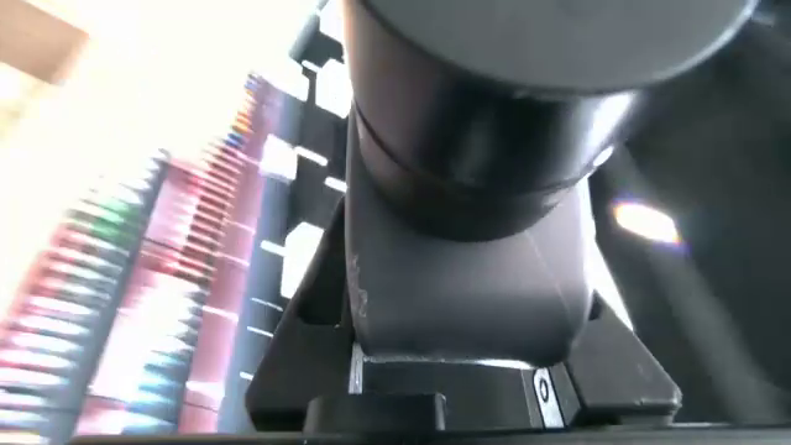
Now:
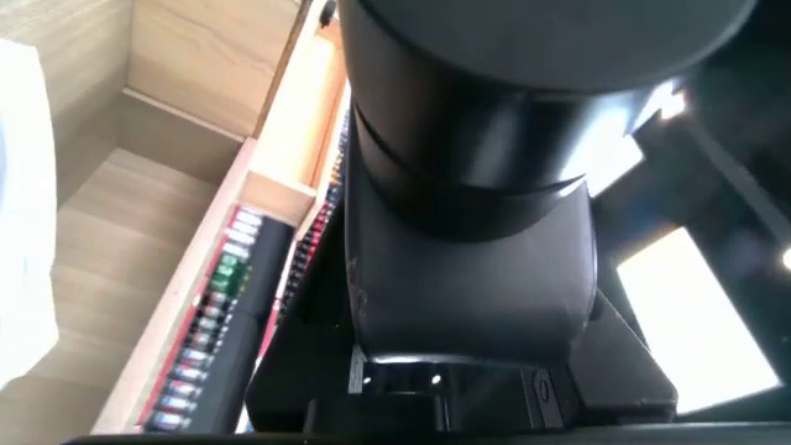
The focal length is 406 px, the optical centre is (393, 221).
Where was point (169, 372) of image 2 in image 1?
[19, 303]
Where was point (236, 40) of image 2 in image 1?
out of view
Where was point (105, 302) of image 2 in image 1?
out of view
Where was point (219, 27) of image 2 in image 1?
out of view
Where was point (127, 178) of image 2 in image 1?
out of view
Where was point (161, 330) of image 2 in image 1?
out of view
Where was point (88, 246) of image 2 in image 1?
out of view
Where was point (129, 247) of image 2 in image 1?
out of view
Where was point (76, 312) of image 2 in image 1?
out of view
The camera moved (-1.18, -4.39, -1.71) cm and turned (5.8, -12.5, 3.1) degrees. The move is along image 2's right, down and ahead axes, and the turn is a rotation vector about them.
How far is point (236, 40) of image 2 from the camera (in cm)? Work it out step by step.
Same point in image 1: out of view, so can't triangulate
Estimated depth ≈ 68.5 cm
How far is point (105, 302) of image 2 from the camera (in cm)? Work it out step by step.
Same point in image 1: out of view, so can't triangulate
Estimated depth ≈ 58.8 cm
